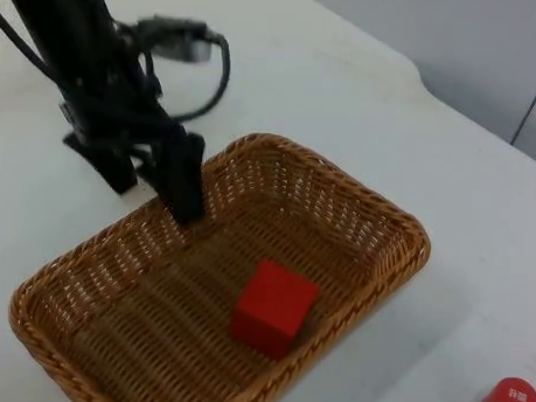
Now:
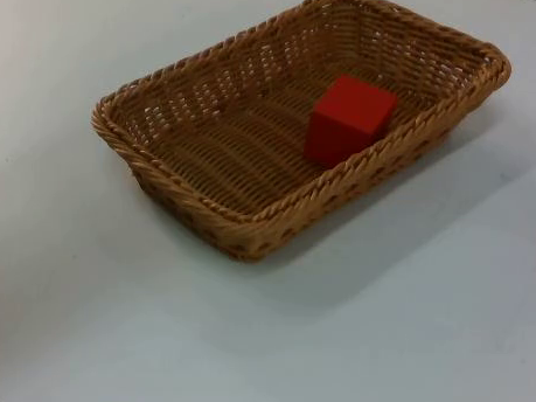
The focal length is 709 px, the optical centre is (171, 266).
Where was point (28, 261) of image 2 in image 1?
out of view
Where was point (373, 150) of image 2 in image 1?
[295, 361]
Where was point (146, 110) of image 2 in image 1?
[67, 288]
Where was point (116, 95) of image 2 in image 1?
[34, 281]
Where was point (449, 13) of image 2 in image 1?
[372, 129]
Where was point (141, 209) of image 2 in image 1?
[65, 398]
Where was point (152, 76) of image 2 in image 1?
[73, 252]
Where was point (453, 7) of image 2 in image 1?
[377, 120]
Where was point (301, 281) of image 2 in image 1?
out of view
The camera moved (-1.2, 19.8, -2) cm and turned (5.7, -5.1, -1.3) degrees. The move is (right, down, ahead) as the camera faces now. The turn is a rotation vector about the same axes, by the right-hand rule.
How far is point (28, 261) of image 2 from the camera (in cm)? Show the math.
Match in image 1: out of view, so can't triangulate
Depth ≈ 52.4 cm
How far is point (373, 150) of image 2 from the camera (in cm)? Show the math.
Match in image 1: (295, 361)
Lens distortion: small
Corrected for the turn = (295, 361) rotated by (-5.7, 5.1, 1.3) degrees = (361, 440)
Shift in y = 440 - 150 = 290 px
Pixels from centre = 440 - 266 = 174 px
Depth = (focal length × move down - pixels from centre × move ahead) / shift = (709 × 19.8 - 174 × (-2)) / 290 = (14038.2 - (-348)) / 290 = 14386.2 / 290 = 49.6 cm
